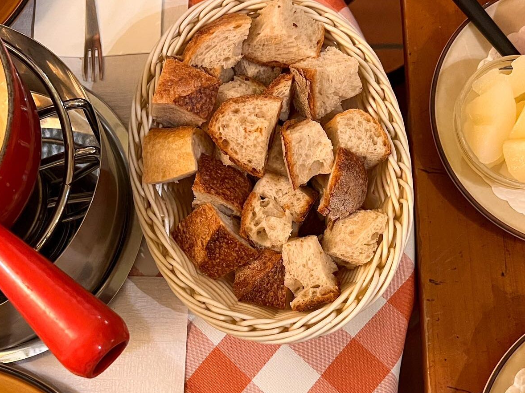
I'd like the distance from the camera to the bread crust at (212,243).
48.1 centimetres

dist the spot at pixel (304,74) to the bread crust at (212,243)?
13.2 centimetres

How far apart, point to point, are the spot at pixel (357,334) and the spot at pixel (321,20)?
22.9 centimetres

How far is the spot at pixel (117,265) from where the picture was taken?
51.7 centimetres

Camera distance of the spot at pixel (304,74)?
49.2 centimetres

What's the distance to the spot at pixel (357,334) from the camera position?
53.3 centimetres

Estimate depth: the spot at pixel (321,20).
51.3 centimetres

